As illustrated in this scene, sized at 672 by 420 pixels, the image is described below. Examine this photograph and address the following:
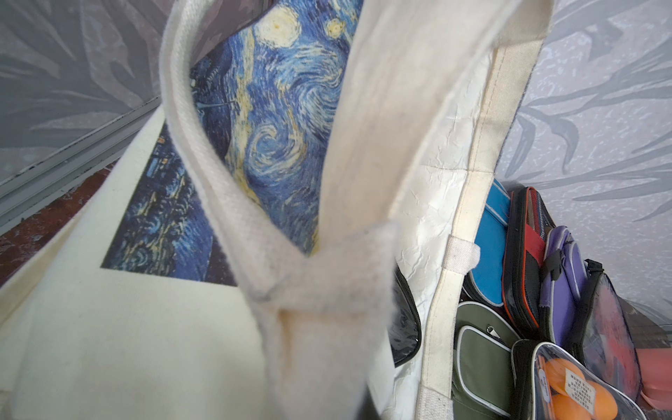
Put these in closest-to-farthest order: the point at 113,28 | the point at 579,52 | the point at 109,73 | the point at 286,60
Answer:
the point at 286,60 → the point at 113,28 → the point at 109,73 → the point at 579,52

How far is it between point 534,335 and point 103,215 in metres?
0.500

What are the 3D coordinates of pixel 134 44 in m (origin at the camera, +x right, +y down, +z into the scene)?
(-0.252, -0.194, 0.296)

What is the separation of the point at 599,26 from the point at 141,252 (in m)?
0.559

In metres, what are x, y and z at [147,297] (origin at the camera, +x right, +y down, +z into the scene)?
(-0.072, 0.032, 0.090)

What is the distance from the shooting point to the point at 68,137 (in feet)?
0.932

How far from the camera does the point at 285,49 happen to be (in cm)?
14.0

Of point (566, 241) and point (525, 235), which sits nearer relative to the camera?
point (525, 235)

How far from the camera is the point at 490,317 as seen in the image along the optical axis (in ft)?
1.146

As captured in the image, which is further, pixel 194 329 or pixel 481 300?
pixel 481 300

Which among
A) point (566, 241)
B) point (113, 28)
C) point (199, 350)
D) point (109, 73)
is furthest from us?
point (566, 241)

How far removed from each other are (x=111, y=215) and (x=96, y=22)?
29.1 centimetres

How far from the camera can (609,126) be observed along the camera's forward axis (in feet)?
1.285

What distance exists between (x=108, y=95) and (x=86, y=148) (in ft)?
0.228

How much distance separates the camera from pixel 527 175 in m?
0.495

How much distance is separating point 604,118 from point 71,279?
2.117ft

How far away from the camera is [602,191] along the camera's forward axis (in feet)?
1.516

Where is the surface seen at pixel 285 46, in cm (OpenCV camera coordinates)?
(-2.9, -9.1, 14.1)

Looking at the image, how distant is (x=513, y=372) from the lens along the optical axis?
0.315 meters

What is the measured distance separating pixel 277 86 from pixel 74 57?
0.921ft

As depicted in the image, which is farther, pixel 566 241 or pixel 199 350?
pixel 566 241

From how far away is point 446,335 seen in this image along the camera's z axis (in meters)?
0.267

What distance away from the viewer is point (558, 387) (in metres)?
0.288
